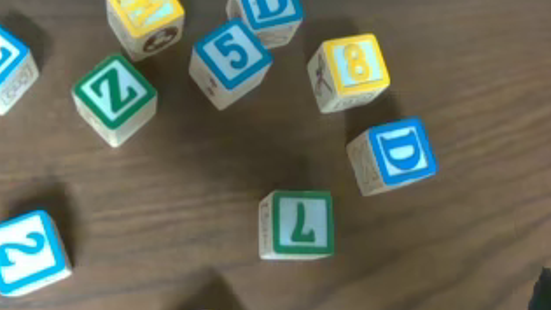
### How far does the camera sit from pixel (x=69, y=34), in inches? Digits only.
11.8

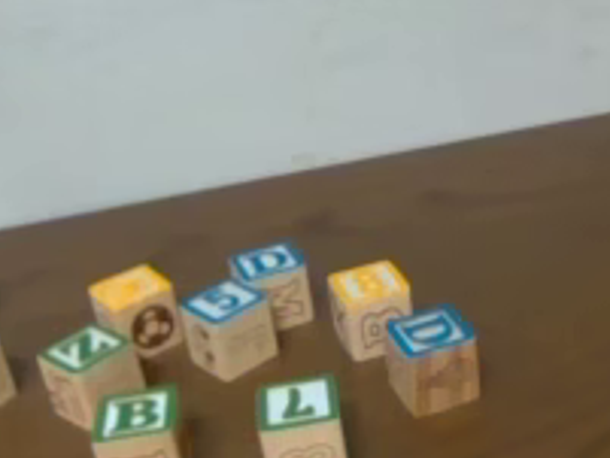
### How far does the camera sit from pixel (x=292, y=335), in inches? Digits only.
18.2

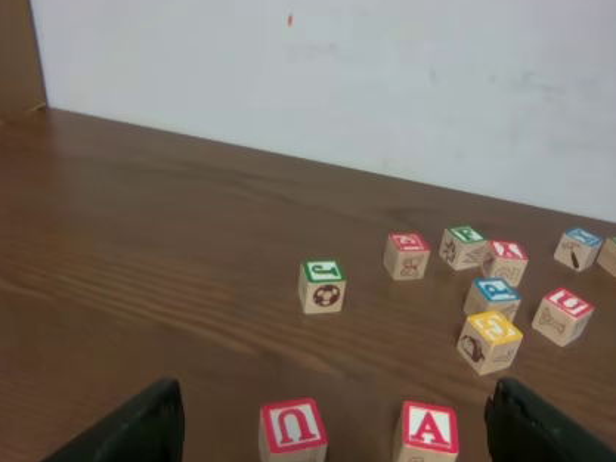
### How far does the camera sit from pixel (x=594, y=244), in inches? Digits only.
17.9

